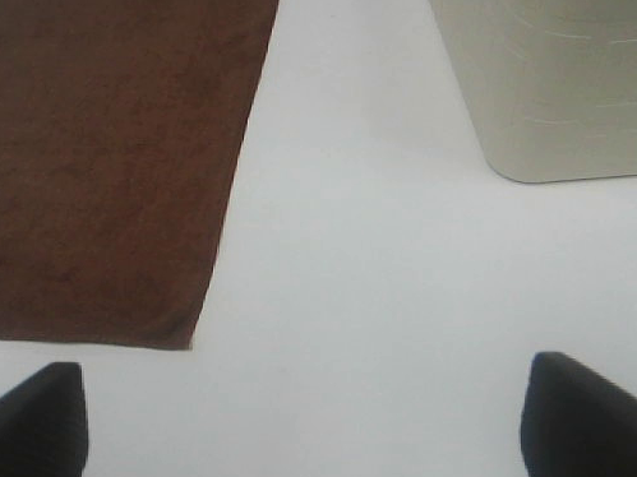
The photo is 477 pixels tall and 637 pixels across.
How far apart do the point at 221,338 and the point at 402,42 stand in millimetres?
346

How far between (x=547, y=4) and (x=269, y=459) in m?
0.302

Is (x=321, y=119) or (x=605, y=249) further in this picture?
(x=321, y=119)

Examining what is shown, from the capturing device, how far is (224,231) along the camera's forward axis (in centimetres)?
46.0

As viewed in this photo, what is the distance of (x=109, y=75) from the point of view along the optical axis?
0.574m

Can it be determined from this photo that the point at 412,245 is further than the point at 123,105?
No

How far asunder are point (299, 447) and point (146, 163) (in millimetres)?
259

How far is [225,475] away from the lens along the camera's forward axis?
350mm

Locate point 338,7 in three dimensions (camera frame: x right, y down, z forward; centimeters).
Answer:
(2.0, -23.2, 64.1)

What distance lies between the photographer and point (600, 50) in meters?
0.388

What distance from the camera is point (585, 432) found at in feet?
0.327

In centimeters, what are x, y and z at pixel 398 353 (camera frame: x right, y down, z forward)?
(4.9, 7.1, 39.5)

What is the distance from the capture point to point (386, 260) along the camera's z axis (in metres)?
0.441

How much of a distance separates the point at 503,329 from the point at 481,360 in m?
0.027

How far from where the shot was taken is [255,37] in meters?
0.609

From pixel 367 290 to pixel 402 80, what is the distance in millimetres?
227

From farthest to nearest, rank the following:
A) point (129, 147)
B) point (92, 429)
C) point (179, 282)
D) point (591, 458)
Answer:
point (129, 147) → point (179, 282) → point (92, 429) → point (591, 458)

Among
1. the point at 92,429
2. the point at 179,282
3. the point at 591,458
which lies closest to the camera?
the point at 591,458

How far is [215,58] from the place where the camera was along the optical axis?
58.9cm

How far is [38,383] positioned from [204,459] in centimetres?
27.1

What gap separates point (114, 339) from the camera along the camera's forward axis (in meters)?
0.402

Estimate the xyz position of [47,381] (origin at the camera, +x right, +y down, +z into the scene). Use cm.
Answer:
(-4.4, 2.3, 10.3)

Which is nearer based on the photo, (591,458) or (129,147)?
(591,458)
